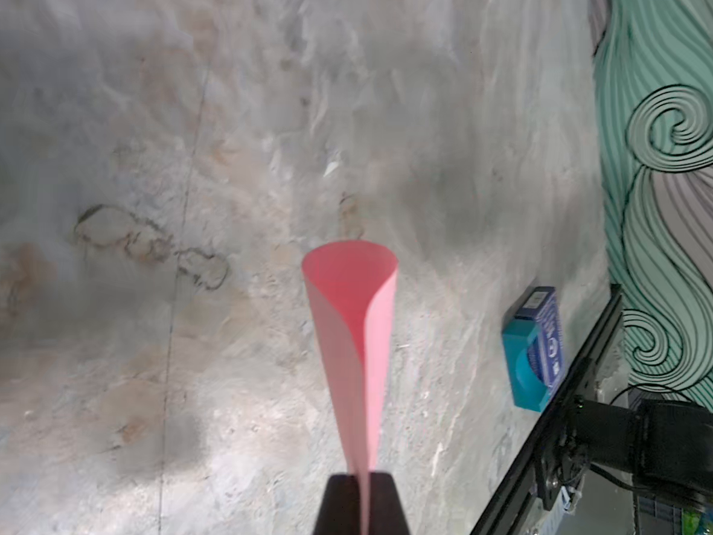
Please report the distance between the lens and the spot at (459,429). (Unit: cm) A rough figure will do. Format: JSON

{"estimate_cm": 31}

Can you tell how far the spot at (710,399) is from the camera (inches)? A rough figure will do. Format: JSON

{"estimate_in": 26}

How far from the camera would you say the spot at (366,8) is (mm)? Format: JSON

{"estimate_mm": 234}

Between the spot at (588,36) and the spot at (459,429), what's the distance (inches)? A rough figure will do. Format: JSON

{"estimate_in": 21}

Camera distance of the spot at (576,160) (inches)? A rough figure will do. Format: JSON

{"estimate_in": 20}

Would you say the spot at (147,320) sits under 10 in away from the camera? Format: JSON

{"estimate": true}

